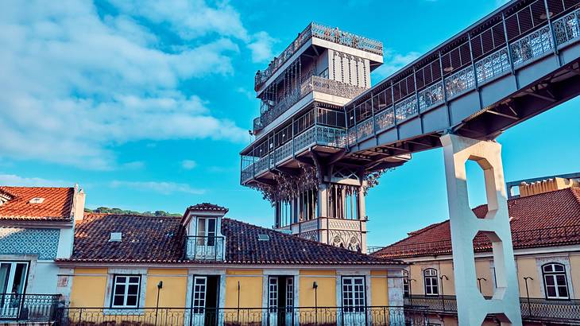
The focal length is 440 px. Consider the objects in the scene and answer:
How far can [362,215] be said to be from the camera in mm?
30906

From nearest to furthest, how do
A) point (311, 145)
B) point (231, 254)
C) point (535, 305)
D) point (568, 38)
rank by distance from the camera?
point (568, 38) < point (231, 254) < point (535, 305) < point (311, 145)

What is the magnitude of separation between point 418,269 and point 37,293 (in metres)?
22.3

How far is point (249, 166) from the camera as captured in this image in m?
37.8

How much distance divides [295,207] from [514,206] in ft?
49.1

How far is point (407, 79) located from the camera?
2378 centimetres

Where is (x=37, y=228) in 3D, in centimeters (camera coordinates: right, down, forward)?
(-934, 243, 1641)

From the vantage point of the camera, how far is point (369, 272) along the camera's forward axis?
1884 cm

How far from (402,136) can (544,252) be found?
8.90 metres

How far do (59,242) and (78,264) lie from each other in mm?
1070

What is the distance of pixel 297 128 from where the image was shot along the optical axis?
101ft

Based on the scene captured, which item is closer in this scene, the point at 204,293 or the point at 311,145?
the point at 204,293

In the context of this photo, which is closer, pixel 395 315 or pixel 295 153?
pixel 395 315

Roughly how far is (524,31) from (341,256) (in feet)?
39.6

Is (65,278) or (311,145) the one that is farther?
(311,145)

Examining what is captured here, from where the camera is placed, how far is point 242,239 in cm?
1995

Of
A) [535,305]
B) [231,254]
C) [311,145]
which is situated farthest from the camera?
[311,145]

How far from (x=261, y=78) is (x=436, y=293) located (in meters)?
22.2

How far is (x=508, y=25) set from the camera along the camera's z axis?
1856 cm

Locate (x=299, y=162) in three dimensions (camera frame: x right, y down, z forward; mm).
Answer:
(681, -27, 30391)

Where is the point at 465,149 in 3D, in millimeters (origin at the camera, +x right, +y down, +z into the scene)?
(8103, -640, 20406)

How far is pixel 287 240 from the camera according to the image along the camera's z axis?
20672 millimetres

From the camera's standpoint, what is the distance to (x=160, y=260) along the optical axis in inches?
664
